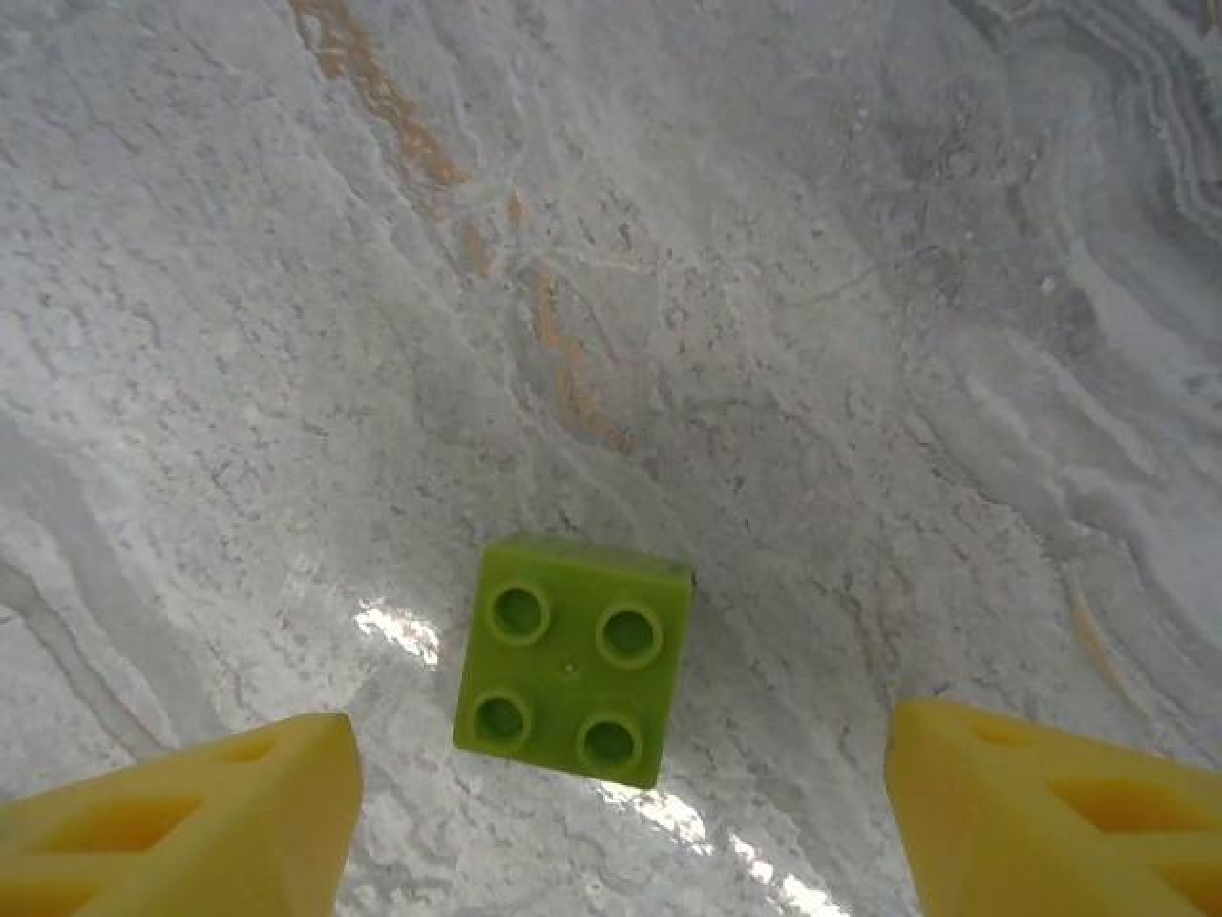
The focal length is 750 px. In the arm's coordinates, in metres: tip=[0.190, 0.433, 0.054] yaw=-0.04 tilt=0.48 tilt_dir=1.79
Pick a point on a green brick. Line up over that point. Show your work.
Green brick: pixel (573, 660)
Going straight down, the gripper lands at: (634, 707)
Gap right in the image ≈ -0.009 m
Gap up in the image ≈ 0.007 m
Image right, in the arm's axes = (cos(yaw), sin(yaw)) = (cos(-0.04), sin(-0.04)) = (0.999, -0.040)
Image up, in the arm's axes = (-sin(yaw), cos(yaw)) = (0.040, 0.999)
Move = gap right × image right + gap up × image up = -0.009 × (0.999, -0.040) + 0.007 × (0.040, 0.999) = (-0.009, 0.007) m
Goal = tip + move = (0.190, 0.433) + (-0.009, 0.007) = (0.181, 0.440) m
Distance to move = √((-0.009)² + 0.007²) = 0.011 m
Lined up before moving (within 0.02 m)? 0.011 < 0.02, so yes
